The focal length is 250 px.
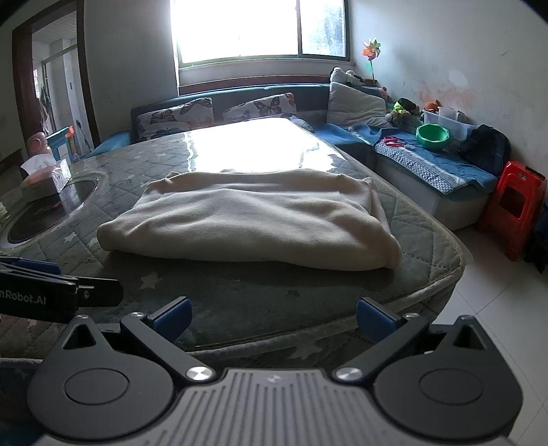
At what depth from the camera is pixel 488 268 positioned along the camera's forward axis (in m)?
1.060

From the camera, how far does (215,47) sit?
216.8cm

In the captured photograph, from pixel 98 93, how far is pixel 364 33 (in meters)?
2.831

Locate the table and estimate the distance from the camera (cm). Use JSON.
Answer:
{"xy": [308, 294], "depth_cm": 18.4}

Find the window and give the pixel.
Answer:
(260, 31)

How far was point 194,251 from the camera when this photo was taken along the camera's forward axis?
0.676 ft

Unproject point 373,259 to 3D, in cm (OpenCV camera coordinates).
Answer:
(7.7, 1.7, 18.6)

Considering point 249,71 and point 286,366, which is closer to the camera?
point 286,366

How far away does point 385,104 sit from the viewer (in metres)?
2.038

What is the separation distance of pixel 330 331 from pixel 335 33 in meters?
3.458

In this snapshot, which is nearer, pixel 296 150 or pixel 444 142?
pixel 296 150

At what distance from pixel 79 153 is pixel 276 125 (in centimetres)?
375.6

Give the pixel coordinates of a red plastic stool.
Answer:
[514, 205]

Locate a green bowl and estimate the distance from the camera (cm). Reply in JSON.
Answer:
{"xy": [432, 137], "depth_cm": 149.3}

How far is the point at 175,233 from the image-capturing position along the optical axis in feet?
0.695

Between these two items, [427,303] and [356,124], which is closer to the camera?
[427,303]

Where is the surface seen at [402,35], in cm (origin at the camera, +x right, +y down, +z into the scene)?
(125.2, -194.8, 165.7)

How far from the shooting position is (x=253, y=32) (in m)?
2.165

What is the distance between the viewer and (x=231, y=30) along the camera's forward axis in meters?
2.090

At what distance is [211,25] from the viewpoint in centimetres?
199.7

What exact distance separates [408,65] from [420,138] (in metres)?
1.060
